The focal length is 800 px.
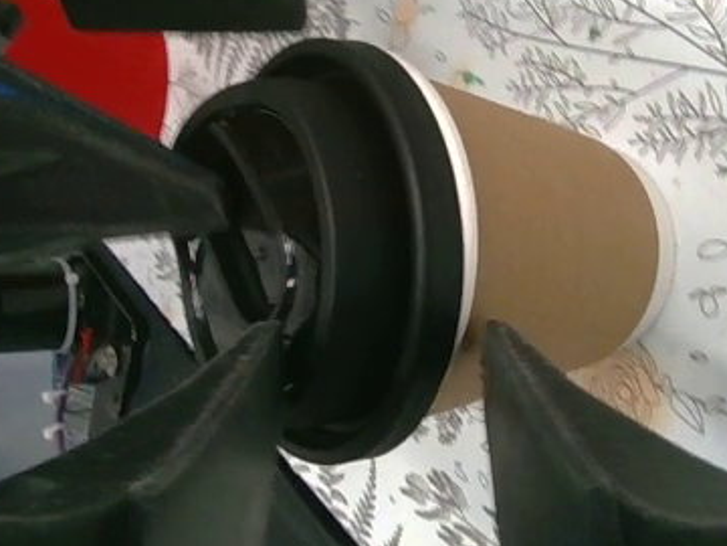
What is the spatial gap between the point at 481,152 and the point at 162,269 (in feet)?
1.095

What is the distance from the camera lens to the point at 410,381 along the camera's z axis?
0.145m

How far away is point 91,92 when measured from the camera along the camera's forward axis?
1.415ft

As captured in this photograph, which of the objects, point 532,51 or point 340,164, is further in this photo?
point 532,51

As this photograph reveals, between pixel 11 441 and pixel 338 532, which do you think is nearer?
pixel 338 532

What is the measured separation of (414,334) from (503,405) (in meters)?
0.023

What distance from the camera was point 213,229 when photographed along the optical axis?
0.565 feet

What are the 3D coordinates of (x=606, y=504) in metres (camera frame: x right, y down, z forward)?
(0.021, 0.020, 0.070)

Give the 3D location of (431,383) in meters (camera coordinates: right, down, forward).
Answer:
(0.013, 0.020, 0.147)

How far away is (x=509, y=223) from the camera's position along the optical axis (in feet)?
0.507

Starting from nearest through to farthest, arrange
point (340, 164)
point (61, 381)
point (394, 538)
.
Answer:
point (340, 164)
point (394, 538)
point (61, 381)

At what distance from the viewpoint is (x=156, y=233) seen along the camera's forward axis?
176mm

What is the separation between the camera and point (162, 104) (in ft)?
1.495

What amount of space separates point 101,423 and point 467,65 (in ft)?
1.239

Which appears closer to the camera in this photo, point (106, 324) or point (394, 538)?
point (394, 538)

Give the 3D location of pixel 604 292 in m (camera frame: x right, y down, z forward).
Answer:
(0.057, 0.004, 0.184)

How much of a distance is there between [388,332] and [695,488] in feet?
0.256

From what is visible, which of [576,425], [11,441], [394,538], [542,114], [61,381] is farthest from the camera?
[11,441]

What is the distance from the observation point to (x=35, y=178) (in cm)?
16.8

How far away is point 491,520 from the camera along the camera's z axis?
0.844ft

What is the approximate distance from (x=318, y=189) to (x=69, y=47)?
0.337 metres

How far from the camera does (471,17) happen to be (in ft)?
0.866
